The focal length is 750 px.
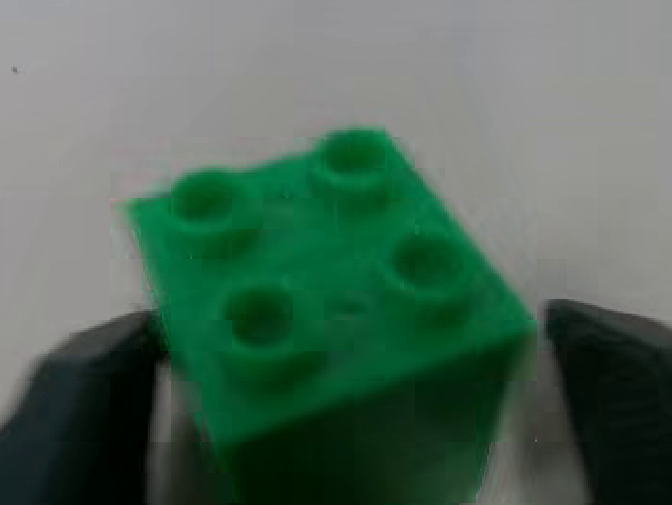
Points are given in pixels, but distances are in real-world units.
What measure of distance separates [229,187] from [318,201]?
0.011 m

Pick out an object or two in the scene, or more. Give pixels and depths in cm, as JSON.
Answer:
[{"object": "green cube", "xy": [334, 336], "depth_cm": 7.6}]

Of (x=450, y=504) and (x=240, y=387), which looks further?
(x=450, y=504)

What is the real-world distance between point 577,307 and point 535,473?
2.3cm

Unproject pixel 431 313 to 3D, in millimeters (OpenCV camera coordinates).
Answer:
(9, 6, 75)

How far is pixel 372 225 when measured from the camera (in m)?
0.087

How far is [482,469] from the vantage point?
0.095 m

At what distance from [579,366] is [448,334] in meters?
0.030

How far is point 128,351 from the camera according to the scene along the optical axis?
0.295 feet

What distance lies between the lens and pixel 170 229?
8.4 cm

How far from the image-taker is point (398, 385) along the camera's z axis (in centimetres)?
7.3

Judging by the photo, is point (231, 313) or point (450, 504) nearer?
point (231, 313)

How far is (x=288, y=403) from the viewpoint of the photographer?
0.070 metres

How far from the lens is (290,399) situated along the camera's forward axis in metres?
0.070

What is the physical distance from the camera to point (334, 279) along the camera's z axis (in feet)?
0.267

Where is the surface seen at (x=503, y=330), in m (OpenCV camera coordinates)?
(0.016, 0.008, 0.075)

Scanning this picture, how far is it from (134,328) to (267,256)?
0.026 meters
